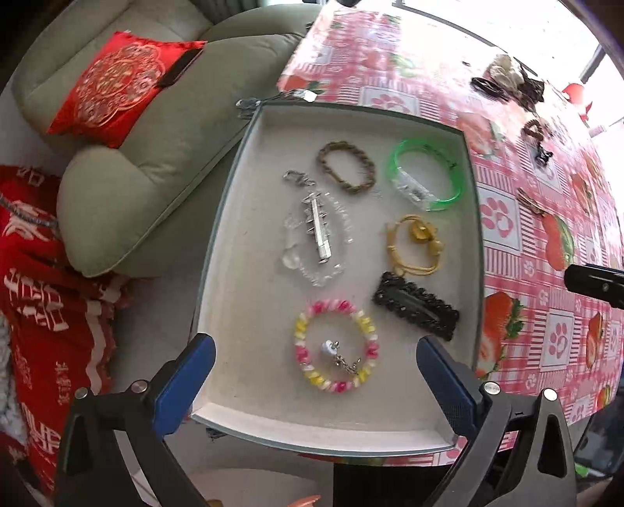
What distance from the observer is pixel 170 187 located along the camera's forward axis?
38.3 centimetres

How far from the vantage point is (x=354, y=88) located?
24.1 cm

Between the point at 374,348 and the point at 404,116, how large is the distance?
21.3cm

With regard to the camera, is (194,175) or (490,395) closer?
(490,395)

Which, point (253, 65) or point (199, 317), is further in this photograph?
point (253, 65)

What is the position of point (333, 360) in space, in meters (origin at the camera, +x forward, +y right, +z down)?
(0.173, 0.014, 0.072)

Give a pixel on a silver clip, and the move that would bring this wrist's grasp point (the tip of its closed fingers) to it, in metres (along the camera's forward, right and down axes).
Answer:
[318, 238], offset (0.058, 0.004, -0.057)

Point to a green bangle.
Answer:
[426,172]

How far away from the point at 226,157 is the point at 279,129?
319 mm

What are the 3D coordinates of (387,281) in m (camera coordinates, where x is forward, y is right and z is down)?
(0.180, 0.056, 0.012)

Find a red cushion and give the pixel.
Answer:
[117,89]

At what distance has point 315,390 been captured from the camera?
6.74 inches

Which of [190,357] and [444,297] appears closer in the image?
[190,357]

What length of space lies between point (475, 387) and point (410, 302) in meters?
0.113

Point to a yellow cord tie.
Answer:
(416,243)

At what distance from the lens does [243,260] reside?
19.5cm

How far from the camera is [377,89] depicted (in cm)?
23.9

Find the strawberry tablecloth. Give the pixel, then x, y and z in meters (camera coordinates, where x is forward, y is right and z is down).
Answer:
(518, 249), at (0.188, 0.219, -0.018)

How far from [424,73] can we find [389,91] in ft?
0.321

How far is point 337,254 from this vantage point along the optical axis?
0.624 feet

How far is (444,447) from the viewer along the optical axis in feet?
0.414

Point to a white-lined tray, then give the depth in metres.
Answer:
[250, 280], 0.191 metres

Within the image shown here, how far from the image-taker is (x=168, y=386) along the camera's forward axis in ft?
0.215
